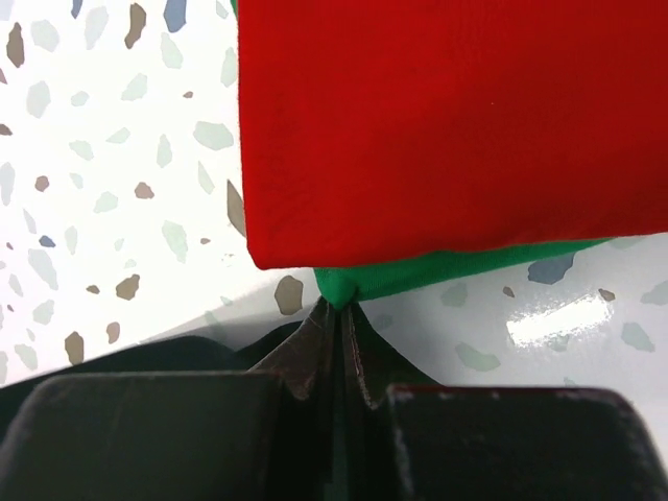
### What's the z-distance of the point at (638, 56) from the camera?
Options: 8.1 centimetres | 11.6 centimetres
11.6 centimetres

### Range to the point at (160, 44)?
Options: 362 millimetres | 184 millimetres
184 millimetres

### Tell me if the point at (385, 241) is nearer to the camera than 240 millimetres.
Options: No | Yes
Yes

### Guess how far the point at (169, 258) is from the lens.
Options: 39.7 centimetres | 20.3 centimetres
20.3 centimetres

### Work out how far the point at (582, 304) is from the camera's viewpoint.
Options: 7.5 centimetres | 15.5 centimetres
15.5 centimetres

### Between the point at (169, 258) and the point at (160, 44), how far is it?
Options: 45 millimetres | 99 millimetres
99 millimetres

